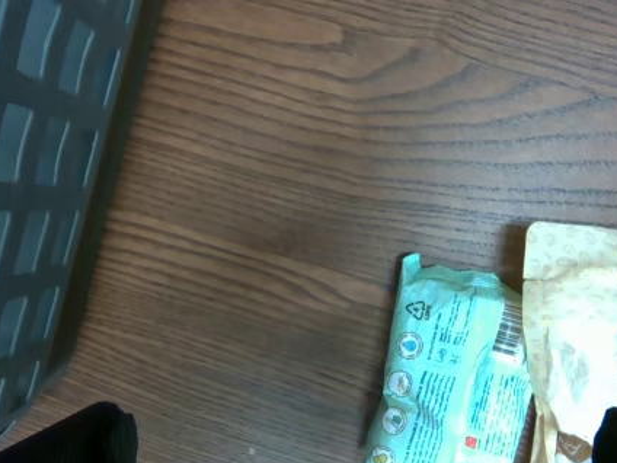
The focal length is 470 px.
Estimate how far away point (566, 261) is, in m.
0.210
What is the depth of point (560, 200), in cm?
24.2
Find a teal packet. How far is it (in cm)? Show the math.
Pixel: (448, 424)
Endpoints: (385, 380), (526, 408)
Size in the image = sqrt((526 - 385)**2 + (408 - 380)**2) = 144 px
True size ~ 7.0 cm
Distance = focal length * true size / size in the image = 470 * 7.0 / 144 = 22.8 cm
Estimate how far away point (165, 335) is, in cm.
26.1
